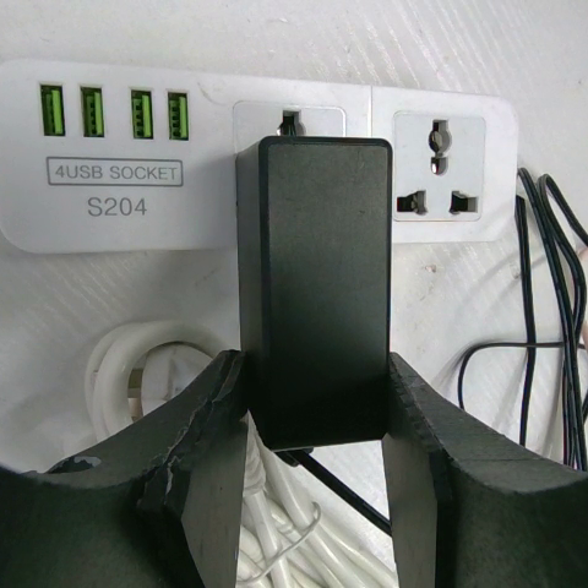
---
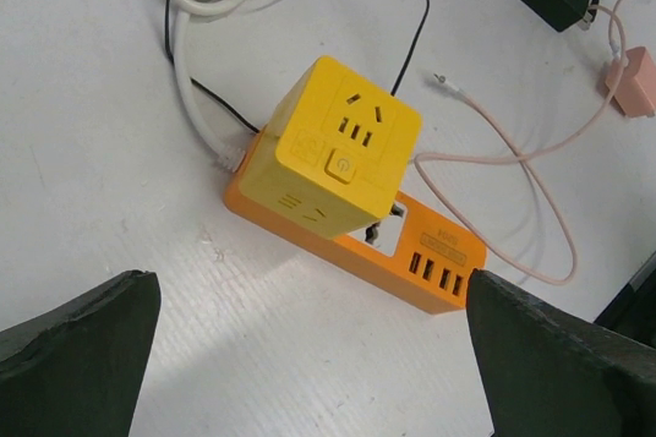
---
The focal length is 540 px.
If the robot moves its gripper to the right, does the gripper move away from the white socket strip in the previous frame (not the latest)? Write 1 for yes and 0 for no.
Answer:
1
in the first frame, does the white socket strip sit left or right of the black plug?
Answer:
Left
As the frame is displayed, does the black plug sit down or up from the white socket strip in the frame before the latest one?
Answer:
Down
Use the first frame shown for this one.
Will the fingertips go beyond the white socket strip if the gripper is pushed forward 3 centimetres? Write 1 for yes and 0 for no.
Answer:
0
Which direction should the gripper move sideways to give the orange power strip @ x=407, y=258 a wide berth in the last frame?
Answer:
Left
